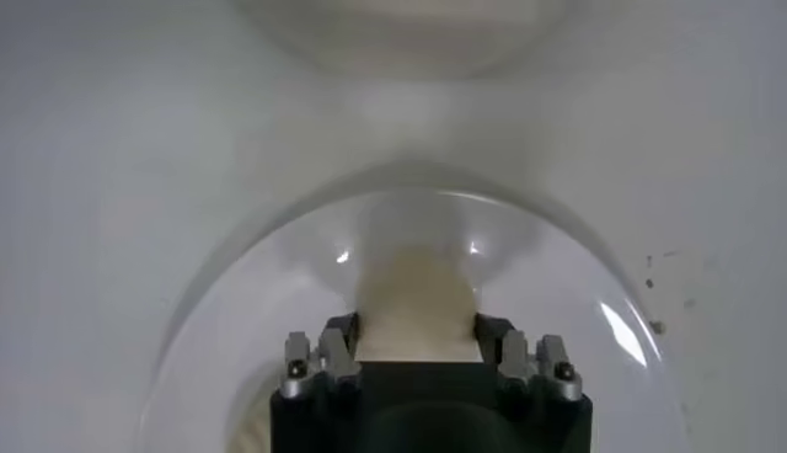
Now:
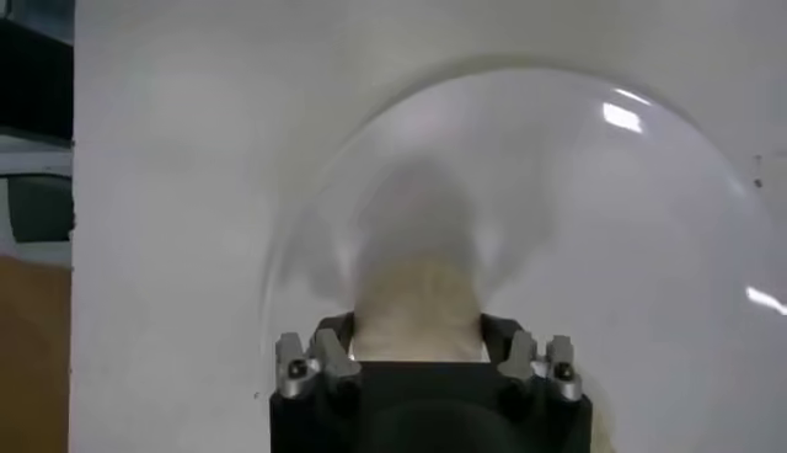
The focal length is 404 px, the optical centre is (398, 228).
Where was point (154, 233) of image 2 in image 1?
[34, 349]
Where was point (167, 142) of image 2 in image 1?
[53, 252]
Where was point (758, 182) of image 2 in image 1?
[649, 282]
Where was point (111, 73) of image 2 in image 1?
out of view
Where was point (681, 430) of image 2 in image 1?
out of view
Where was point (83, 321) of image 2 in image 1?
out of view
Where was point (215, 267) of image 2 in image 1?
[100, 383]
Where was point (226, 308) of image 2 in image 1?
[111, 426]
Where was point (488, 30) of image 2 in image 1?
[383, 134]
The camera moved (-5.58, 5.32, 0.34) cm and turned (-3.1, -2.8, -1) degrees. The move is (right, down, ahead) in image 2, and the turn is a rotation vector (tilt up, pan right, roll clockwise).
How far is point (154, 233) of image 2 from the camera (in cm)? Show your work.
In image 1: (34, 349)
Lens distortion: small
Without the rotation = (34, 349) rotated by (3.1, 2.8, 1) degrees = (71, 315)
Disparity in x = 71 - 154 = -83 px
Pixels from centre = 71 - 398 = -327 px
Depth = (focal length × move right - pixels from centre × move ahead) / disparity = (404 × (-5.58) - (-327) × 0.34) / (-83) = (-2254.32 - (-111.18)) / (-83) = -2143.14 / (-83) = 25.8 cm
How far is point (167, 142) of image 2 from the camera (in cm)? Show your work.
In image 1: (53, 252)
Lens distortion: small
Without the rotation = (53, 252) rotated by (3.1, 2.8, 1) degrees = (86, 224)
Disparity in y = 224 - 142 = 82 px
Pixels from centre = 224 - 228 = -4 px
Depth = (focal length × move down - pixels from centre × move ahead) / disparity = (404 × 5.32 - (-4) × 0.34) / 82 = (2149.28 - (-1.36)) / 82 = 2150.64 / 82 = 26.2 cm
